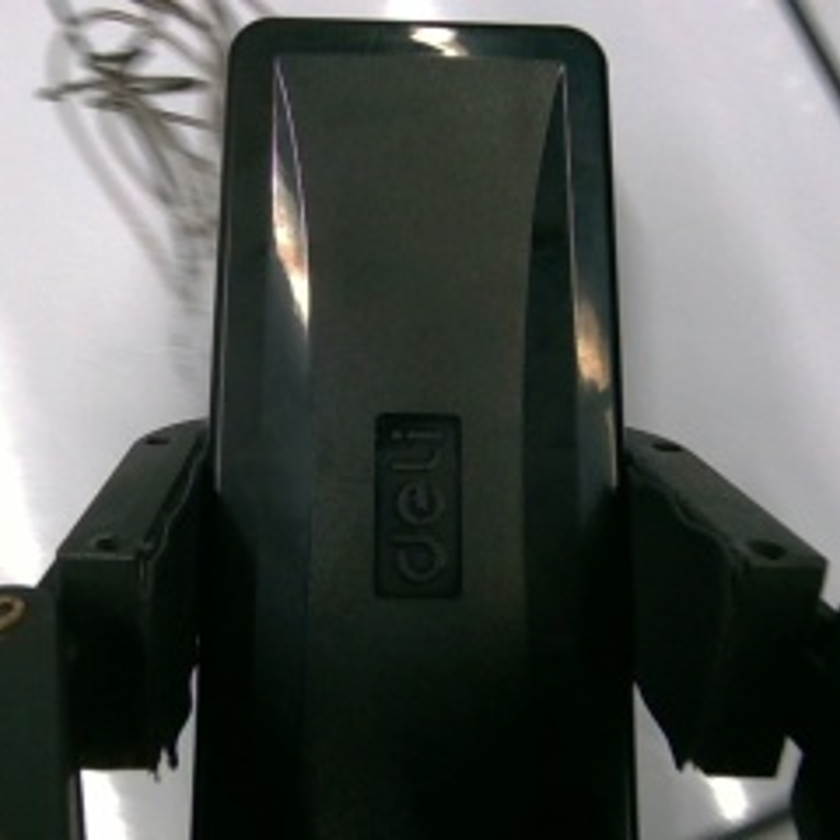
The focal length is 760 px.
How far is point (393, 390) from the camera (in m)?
0.08
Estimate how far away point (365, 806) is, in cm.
7.4
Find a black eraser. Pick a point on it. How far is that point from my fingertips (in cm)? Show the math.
Where the fingertips would meet: pixel (384, 464), depth ≈ 11.2 cm
Black eraser: pixel (407, 435), depth ≈ 8.0 cm
Forward = object depth - fingertip depth = 8.0 - 11.2 = -3.2 cm
Right of the fingertips ≈ 0.0 cm
Down from the fingertips ≈ -0.5 cm
Total distance = √(forward² + right² + down²) = √((-3.2)² + 0.0² + (-0.5)²) = 3.2 cm
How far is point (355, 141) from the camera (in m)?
0.08
